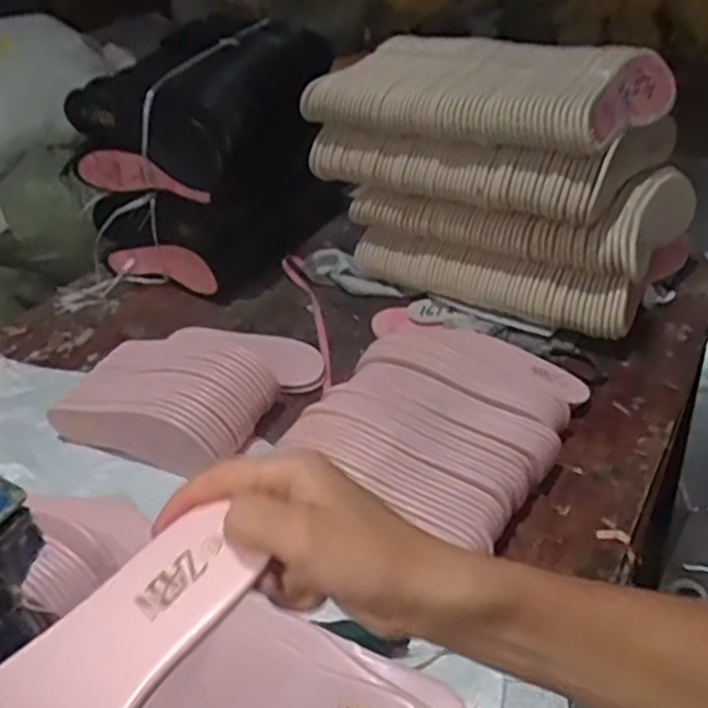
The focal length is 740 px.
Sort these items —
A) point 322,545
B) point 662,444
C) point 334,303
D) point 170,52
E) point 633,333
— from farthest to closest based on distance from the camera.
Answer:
point 170,52
point 334,303
point 633,333
point 662,444
point 322,545

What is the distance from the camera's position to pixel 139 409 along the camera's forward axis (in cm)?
77.5

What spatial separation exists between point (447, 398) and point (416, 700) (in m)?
0.29

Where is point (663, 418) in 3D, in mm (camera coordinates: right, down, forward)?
(336, 70, 798)

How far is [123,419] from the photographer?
2.595ft

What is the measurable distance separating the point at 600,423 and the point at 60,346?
747 millimetres

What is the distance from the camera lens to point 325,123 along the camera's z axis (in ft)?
3.16

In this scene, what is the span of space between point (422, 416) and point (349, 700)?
274mm

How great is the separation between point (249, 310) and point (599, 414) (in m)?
0.51

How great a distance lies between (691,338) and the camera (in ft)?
3.10

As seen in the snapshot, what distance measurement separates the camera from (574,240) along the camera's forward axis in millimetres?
850

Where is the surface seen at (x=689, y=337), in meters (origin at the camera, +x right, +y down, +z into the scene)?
(0.433, -0.022, 0.946)

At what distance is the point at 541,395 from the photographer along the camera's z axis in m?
0.78

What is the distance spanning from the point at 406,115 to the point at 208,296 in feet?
1.35

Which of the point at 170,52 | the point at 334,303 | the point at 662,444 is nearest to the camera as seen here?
the point at 662,444

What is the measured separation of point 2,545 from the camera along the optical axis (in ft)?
1.48

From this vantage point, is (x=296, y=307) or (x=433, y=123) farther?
(x=296, y=307)

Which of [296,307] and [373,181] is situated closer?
[373,181]

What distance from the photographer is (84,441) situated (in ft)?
2.85

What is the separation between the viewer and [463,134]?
835 millimetres

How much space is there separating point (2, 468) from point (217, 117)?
1.624 feet

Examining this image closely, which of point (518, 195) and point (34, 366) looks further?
point (34, 366)

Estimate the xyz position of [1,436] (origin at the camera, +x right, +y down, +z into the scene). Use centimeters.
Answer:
(-42.0, 9.8, 88.7)
